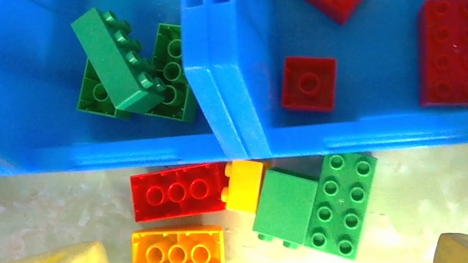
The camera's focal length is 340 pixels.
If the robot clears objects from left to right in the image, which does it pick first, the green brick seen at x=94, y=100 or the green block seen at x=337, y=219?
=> The green brick
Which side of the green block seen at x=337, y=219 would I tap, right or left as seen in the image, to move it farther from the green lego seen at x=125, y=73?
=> Left
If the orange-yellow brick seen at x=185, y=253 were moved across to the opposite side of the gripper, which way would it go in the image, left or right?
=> Right
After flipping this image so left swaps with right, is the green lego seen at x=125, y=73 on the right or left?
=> Right
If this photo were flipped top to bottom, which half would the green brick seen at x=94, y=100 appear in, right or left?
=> Left
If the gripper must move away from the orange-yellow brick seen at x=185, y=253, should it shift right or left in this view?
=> Right
